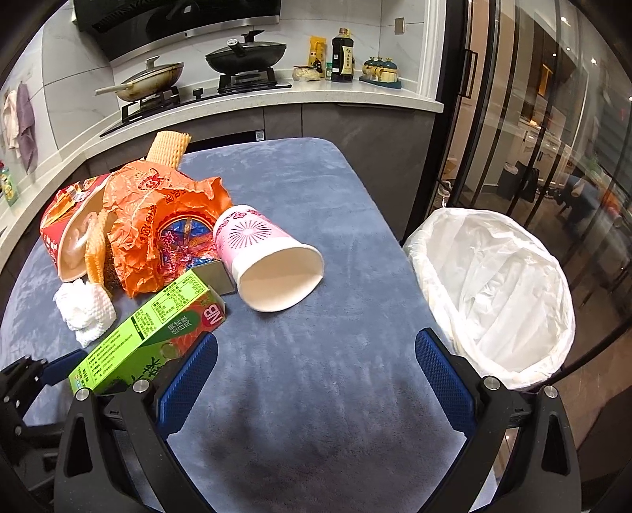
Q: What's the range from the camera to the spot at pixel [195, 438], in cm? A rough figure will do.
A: It's roughly 12 cm from the lens.
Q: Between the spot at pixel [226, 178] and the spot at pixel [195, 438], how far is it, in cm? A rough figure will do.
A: They're about 34 cm apart.
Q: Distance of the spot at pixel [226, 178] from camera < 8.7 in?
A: no
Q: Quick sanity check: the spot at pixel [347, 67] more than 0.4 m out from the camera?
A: yes
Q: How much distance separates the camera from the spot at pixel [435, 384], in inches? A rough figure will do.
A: It's 3 in away.
